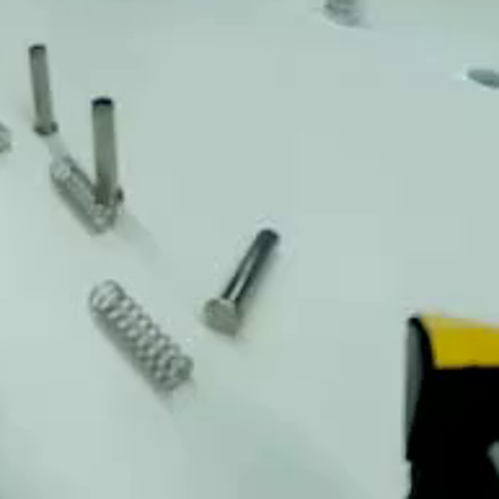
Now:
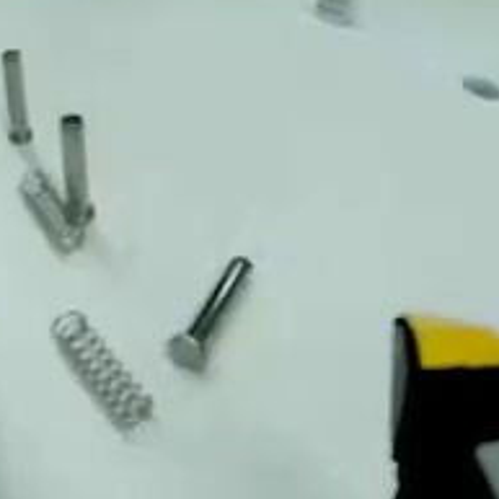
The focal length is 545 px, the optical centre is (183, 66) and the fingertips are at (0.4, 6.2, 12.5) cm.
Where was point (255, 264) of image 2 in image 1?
[282, 236]
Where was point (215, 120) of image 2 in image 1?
[234, 111]
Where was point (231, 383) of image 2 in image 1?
[260, 352]
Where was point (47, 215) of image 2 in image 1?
[78, 198]
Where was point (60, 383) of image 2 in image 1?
[96, 353]
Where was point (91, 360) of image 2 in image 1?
[129, 328]
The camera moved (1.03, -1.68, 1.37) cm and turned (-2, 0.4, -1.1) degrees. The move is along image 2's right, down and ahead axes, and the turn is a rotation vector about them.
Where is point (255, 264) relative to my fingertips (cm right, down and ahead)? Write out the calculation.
In image 1: (282, 236)
Lens distortion: large, but it has little effect on this depth
Corrected for the turn = (282, 236) rotated by (2, -0.4, 1.1) degrees = (274, 217)
Disparity in y = 217 - 264 = -47 px
Pixels from centre = 217 - 66 = 151 px
Depth = (focal length × move down - pixels from centre × move ahead) / disparity = (545 × (-1.68) - 151 × 1.37) / (-47) = (-915.6 - 206.87) / (-47) = -1122.47 / (-47) = 23.9 cm
Right of the camera ≈ 3.3 cm
Down from the camera ≈ 9.1 cm
From the fingertips = (right, down, depth) - fingertips = (3.3, 9.1, 23.9) - (0.4, 6.2, 12.5) = (2.9, 2.9, 11.4) cm
Between the fingers? no
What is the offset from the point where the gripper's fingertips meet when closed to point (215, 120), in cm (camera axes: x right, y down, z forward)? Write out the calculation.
In image 1: (234, 111)
Lens distortion: small
Corrected for the turn = (234, 111) rotated by (2, -0.4, 1.1) degrees = (229, 93)
Disparity in y = 93 - 120 = -27 px
Pixels from centre = 93 - 66 = 27 px
Depth = (focal length × move down - pixels from centre × move ahead) / disparity = (545 × (-1.68) - 27 × 1.37) / (-27) = (-915.6 - 36.99) / (-27) = -952.59 / (-27) = 35.3 cm
Right of the camera = (x - centre x) × depth / focal length = (215 - 183) × 35.3 / 545 = 2.1 cm
Down from the camera = (y - centre y) × depth / focal length = (120 - 66) × 35.3 / 545 = 3.5 cm
From the fingertips = (right, down, depth) - fingertips = (2.1, 3.5, 35.3) - (0.4, 6.2, 12.5) = (1.7, -2.7, 22.8) cm
Between the fingers? no
